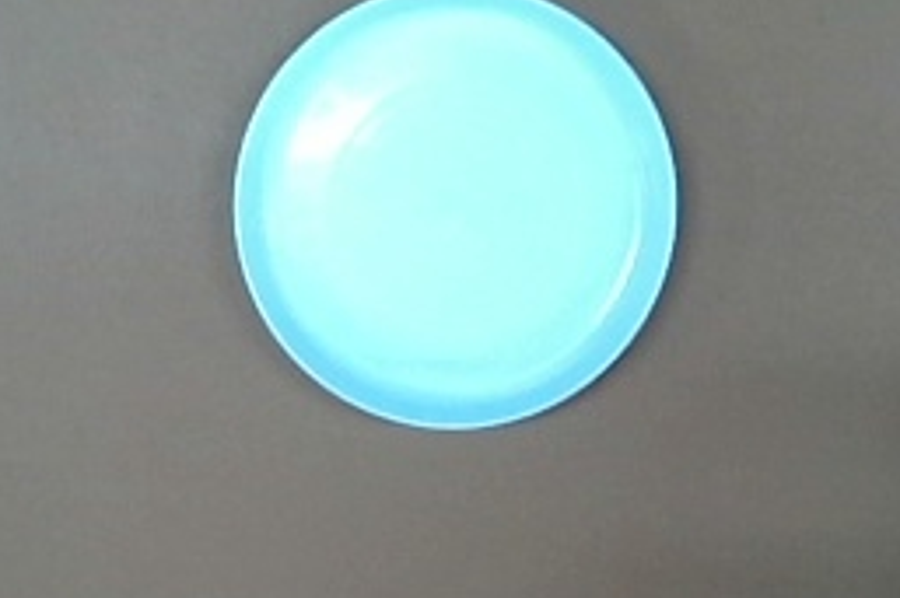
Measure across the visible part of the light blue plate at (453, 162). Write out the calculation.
Physical size: about 18.4 cm
Edges: (236, 206), (674, 206)
Size in the image = 674 - 236 = 438 px
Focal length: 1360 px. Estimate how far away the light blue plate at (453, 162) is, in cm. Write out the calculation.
Distance from the camera = focal length * physical size / size in the image = 1360 * 18.4 / 438 = 57.1 cm
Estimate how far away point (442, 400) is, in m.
0.590
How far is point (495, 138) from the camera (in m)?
0.575
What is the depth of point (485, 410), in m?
0.587
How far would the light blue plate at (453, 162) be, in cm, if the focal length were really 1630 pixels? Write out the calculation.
Distance from the camera = focal length * physical size / size in the image = 1630 * 18.4 / 438 = 68.5 cm
